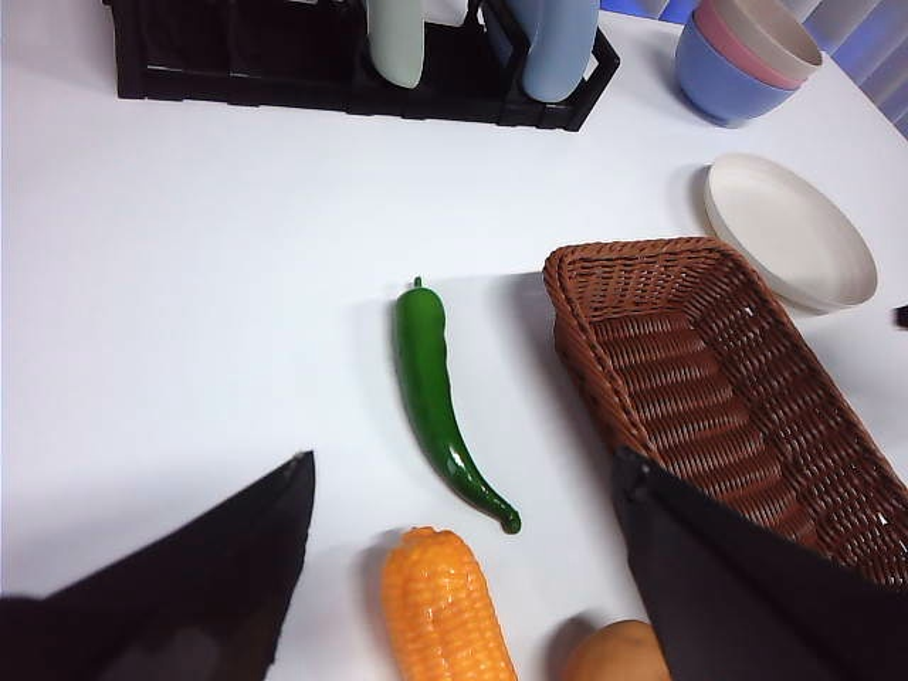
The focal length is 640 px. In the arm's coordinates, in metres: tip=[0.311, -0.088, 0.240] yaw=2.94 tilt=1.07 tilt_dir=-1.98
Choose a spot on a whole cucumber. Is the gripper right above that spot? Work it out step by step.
Whole cucumber: at (437, 405)
Spot straight below the gripper: below the picture
Gap right in the picture ≈ 0.054 m
Gap up in the picture ≈ 0.146 m
Picture right, in the arm's axes = (cos(yaw), sin(yaw)) = (cos(2.94), sin(2.94)) = (-0.980, 0.200)
Picture up, in the arm's axes = (-sin(yaw), cos(yaw)) = (-0.200, -0.980)
Move = gap right × picture right + gap up × picture up = 0.054 × (-0.980, 0.200) + 0.146 × (-0.200, -0.980) = (-0.082, -0.132) m
Target = tip + move = (0.311, -0.088) + (-0.082, -0.132) = (0.229, -0.220) m
Length of the move = √((-0.082)² + (-0.132)²) = 0.155 m
Lined up (within 0.02 m)? 0.155 ≥ 0.02, so no
